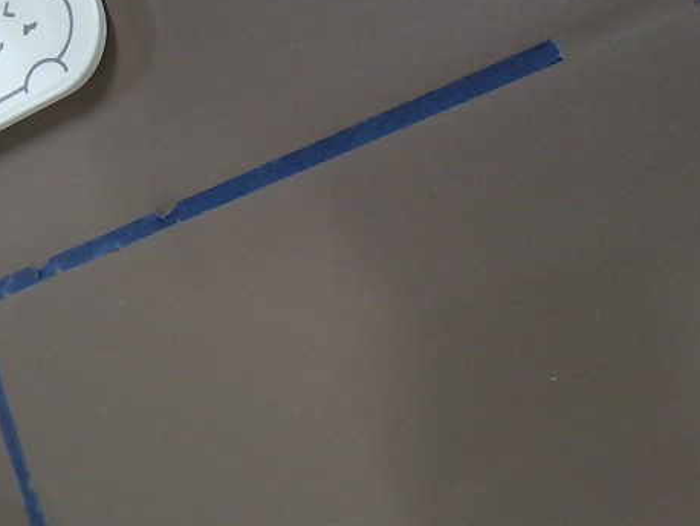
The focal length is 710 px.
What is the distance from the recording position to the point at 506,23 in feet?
0.95

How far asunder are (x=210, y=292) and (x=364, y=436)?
0.10 meters

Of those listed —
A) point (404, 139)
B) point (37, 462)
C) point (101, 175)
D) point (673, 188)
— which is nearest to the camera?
point (673, 188)

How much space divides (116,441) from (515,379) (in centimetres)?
20.0

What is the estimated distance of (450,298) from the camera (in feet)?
1.01

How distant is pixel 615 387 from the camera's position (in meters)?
0.29

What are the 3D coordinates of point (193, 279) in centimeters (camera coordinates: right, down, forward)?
(-7.6, 0.8, 34.0)

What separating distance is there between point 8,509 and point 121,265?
15.3 centimetres

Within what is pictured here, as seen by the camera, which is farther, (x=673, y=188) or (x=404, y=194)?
(x=404, y=194)

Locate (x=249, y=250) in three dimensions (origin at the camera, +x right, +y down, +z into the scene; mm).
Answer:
(-47, -6, 330)

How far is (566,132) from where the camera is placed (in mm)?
288

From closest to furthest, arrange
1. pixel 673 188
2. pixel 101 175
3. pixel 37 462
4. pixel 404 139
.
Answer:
pixel 673 188, pixel 404 139, pixel 101 175, pixel 37 462

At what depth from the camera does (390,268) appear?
1.026 ft

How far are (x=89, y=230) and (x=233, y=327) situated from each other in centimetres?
9.2

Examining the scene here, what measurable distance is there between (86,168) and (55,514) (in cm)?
18.2

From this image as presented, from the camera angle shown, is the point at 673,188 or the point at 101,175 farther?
the point at 101,175

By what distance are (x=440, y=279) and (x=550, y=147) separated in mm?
71

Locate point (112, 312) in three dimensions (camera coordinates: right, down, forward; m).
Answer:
(-0.120, 0.025, 0.354)

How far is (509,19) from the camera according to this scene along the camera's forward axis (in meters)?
0.29

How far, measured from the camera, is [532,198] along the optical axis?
11.56 inches

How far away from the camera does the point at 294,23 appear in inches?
12.38

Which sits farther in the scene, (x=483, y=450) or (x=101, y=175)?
(x=101, y=175)

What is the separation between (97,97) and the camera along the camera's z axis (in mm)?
346
